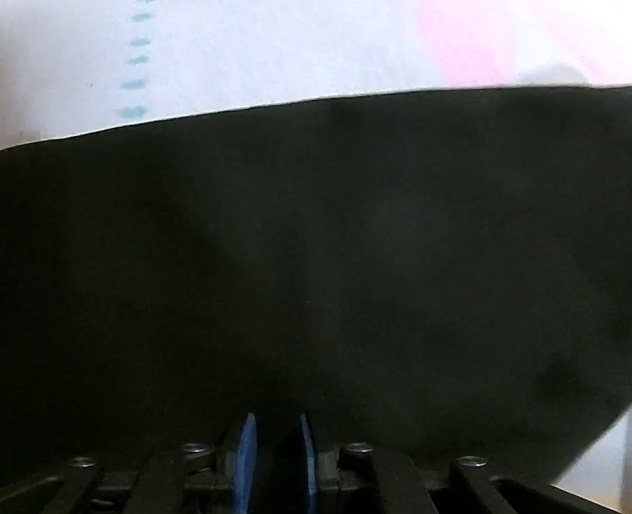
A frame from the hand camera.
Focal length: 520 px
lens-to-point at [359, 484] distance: 0.09 m.
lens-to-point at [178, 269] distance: 0.16 m.
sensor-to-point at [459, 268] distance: 0.17 m.
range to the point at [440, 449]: 0.15 m.
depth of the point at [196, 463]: 0.10 m.
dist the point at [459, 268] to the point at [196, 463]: 0.11 m.
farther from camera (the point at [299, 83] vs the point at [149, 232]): The point at [299, 83].
